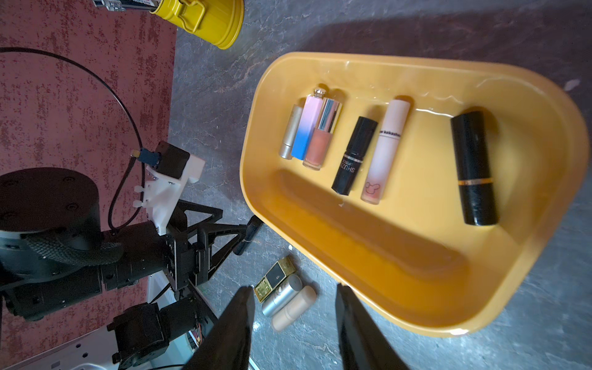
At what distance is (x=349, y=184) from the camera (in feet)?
0.720

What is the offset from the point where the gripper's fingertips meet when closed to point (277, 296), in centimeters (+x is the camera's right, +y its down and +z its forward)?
(-2.0, 9.7, 19.0)

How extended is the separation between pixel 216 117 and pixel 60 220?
0.302 metres

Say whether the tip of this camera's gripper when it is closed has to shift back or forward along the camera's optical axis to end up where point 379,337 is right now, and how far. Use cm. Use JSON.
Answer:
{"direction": "back", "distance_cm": 2.9}

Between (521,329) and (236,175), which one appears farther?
(236,175)

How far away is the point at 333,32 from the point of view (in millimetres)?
245

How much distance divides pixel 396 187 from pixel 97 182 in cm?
68.1

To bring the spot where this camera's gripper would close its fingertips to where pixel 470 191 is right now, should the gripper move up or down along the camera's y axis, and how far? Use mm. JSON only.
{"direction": "up", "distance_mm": 43}

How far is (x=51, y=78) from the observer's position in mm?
429

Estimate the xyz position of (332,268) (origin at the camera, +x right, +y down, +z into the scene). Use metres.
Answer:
(0.035, 0.071, 0.181)

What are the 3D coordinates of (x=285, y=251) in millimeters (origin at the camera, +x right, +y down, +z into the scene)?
(-9, 96, 303)

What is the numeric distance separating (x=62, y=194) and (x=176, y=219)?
105 mm

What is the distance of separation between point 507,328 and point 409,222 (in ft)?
0.316

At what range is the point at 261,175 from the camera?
0.272 meters

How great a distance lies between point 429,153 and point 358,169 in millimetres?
63

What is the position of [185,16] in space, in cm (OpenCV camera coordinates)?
(-15.5, -22.3, 30.1)

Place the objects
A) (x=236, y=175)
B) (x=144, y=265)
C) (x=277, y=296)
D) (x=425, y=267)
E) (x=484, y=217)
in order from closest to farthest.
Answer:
(x=484, y=217)
(x=425, y=267)
(x=144, y=265)
(x=277, y=296)
(x=236, y=175)

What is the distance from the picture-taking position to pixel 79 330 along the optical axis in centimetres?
59.3

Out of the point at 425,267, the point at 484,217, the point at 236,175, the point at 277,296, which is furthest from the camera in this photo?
the point at 236,175

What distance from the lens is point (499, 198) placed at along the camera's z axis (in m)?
0.155

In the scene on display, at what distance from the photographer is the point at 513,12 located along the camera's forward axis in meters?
0.153

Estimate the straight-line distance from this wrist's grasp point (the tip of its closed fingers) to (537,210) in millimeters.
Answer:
136

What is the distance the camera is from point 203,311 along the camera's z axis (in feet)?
1.454

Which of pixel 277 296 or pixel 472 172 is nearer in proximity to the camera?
pixel 472 172

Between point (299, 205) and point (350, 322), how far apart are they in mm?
196

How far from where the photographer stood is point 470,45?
0.553ft

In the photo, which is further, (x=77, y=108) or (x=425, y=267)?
(x=77, y=108)
